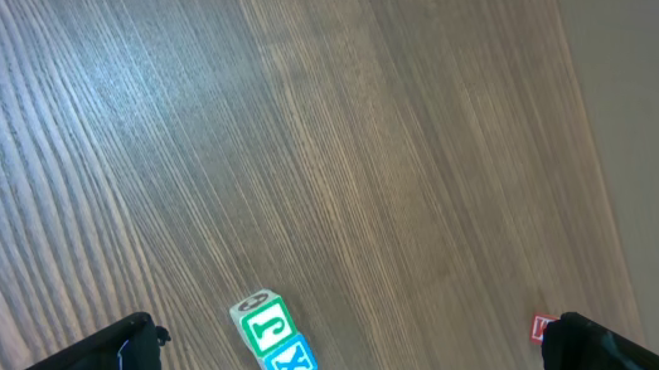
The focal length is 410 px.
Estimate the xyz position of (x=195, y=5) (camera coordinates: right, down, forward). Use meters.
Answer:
(-0.090, -0.121, 0.284)

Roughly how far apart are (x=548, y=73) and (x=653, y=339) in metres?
0.39

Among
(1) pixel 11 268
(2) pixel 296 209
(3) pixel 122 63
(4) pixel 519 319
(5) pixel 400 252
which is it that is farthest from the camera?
(4) pixel 519 319

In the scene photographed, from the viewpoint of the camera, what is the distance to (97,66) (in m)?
0.26

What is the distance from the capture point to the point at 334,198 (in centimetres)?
32.1

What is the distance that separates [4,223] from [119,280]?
6.5 cm

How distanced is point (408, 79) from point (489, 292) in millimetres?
219

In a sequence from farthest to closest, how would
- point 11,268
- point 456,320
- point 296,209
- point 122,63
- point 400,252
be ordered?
point 456,320, point 400,252, point 296,209, point 122,63, point 11,268

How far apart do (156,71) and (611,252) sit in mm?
537

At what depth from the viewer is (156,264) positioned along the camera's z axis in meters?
0.26

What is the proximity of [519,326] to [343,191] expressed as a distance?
24.7 cm

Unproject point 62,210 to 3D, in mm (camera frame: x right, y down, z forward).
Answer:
(-153, 15, 244)

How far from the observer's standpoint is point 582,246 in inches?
18.14

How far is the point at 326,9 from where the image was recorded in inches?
12.92

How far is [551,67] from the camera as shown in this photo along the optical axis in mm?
453

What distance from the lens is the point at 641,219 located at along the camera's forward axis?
1.539 ft

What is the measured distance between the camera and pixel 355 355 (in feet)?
1.05

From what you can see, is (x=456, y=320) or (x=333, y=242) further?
(x=456, y=320)

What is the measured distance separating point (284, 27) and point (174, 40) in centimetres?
8.0

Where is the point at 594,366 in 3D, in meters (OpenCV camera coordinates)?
(0.052, 0.036, 0.076)

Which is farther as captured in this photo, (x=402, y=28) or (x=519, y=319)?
(x=519, y=319)

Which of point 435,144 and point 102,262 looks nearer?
point 102,262

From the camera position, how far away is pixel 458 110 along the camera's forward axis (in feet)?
1.26
